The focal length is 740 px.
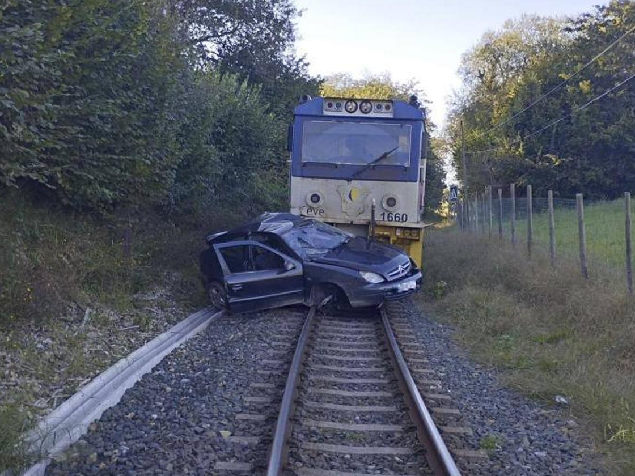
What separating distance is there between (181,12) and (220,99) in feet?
31.0

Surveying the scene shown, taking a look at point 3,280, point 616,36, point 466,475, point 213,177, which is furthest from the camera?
point 616,36

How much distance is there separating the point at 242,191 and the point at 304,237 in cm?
820

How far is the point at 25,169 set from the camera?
28.6 ft

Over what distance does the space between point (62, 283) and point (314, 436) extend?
4.81 meters

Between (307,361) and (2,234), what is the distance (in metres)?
4.04

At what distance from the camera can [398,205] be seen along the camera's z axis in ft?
44.8

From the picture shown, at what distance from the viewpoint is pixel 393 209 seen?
44.8 feet

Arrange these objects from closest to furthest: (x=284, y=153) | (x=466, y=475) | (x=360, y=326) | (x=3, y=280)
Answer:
1. (x=466, y=475)
2. (x=3, y=280)
3. (x=360, y=326)
4. (x=284, y=153)

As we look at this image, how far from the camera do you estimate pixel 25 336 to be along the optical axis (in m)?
7.95

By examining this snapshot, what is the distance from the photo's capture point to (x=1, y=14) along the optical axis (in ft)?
21.5

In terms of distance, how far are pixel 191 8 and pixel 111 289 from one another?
18.5m

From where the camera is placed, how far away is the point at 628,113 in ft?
130

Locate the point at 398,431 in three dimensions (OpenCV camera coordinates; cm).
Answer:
(65, 155, 592)

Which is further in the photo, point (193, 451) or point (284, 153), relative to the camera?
point (284, 153)

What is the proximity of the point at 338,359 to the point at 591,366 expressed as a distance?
271 cm

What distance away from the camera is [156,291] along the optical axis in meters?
12.1

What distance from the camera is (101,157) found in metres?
10.4

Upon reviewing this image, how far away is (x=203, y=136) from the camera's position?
1477 cm

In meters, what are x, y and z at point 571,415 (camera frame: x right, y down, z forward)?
(2.18, 1.52, 6.33)

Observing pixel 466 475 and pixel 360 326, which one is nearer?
pixel 466 475

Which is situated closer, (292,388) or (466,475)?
(466,475)

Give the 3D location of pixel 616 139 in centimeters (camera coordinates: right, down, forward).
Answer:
(1589, -523, 3919)
